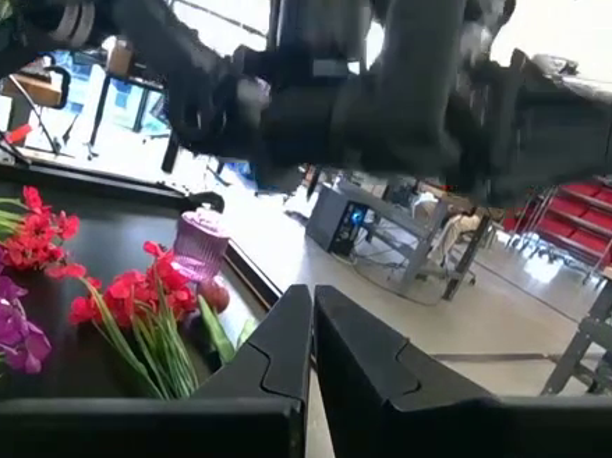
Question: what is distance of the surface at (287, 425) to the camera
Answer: 3.3 cm

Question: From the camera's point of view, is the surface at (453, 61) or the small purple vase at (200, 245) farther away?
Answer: The small purple vase at (200, 245)

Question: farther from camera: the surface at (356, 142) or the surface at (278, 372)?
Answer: The surface at (356, 142)

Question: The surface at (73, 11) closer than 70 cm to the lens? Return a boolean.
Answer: True

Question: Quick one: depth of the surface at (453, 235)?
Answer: 347.2 cm

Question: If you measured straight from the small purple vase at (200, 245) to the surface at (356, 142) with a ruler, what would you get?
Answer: 34.4 cm

